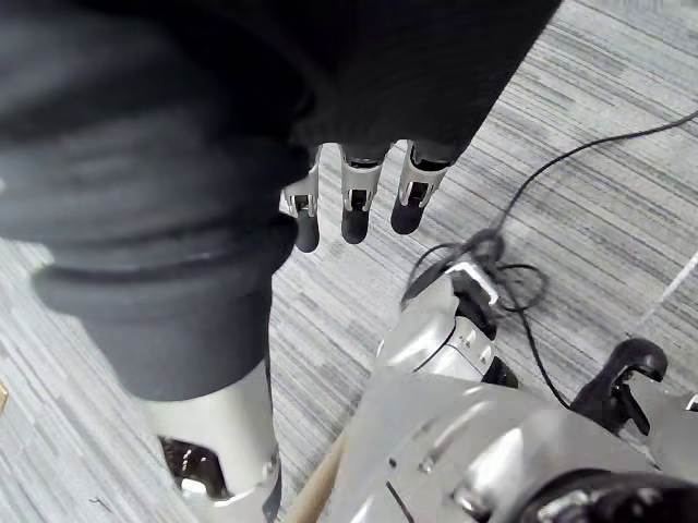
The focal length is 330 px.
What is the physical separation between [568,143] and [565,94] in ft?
0.253

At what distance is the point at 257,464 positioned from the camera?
75 mm

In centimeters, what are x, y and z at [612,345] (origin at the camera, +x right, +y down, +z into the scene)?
(40.6, 10.7, 48.8)

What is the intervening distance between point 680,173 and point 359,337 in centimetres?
54.4

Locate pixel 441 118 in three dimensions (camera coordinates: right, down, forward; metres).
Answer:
(0.022, -0.034, 0.072)

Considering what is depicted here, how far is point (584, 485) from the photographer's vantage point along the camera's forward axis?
8.9 cm

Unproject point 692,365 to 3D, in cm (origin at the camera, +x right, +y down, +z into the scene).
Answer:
(50.0, 13.0, 45.6)

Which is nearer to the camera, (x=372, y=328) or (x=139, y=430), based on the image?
(x=372, y=328)

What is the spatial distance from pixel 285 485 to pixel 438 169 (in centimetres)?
73.1

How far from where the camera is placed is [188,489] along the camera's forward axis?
68 mm

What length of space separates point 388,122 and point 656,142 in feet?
2.045

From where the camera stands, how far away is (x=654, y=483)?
0.273ft

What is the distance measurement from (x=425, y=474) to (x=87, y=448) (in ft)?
3.564

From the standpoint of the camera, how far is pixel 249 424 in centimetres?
6.9

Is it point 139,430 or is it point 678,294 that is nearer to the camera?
point 678,294

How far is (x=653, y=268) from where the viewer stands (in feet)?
1.547

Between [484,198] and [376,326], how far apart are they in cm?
28.8

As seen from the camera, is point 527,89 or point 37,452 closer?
point 527,89

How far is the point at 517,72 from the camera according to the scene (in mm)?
530

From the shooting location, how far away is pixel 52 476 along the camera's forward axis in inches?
35.95

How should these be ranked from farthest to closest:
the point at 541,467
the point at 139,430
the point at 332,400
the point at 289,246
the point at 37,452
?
the point at 37,452 → the point at 139,430 → the point at 332,400 → the point at 541,467 → the point at 289,246

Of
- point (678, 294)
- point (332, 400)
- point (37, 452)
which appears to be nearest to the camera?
point (678, 294)

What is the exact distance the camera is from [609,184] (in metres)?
0.489
